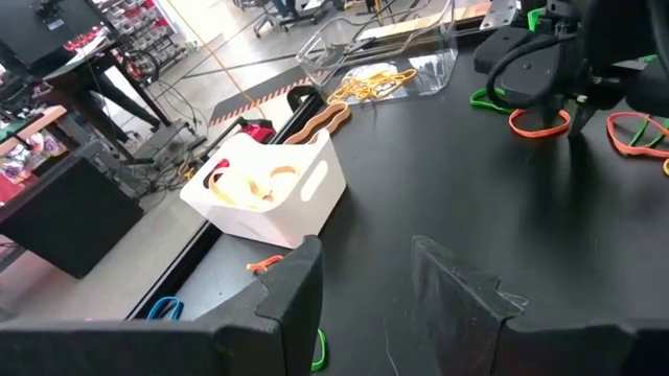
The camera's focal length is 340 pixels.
From the viewpoint of this shot, is the spot at pixel (323, 174) under 30 centimetres away? -> nope
Estimate, in the real 3D scene, the distance from the spot at pixel (323, 174) to the spot at pixel (47, 296). [centimetres] -> about 277.3 centimetres
Distance of the spot at pixel (47, 296) from the lens in centimetres? -> about 225.5 centimetres
What's the distance from my viewpoint to the spot at pixel (496, 241) in centimetres? -> about 31.4 centimetres
Which one is less deep in the scene, the spot at pixel (262, 184) or the spot at pixel (23, 59)? -> the spot at pixel (262, 184)
What's the z-distance of the spot at pixel (108, 224) from the camera in centimetres? -> about 232.7 centimetres
How far off is the spot at pixel (398, 184) from whoever took this picture in centimetres? -> about 42.2 centimetres
For the log: distance between the spot at pixel (496, 241) and the spot at pixel (398, 184) in centimetres? -> about 14.1 centimetres
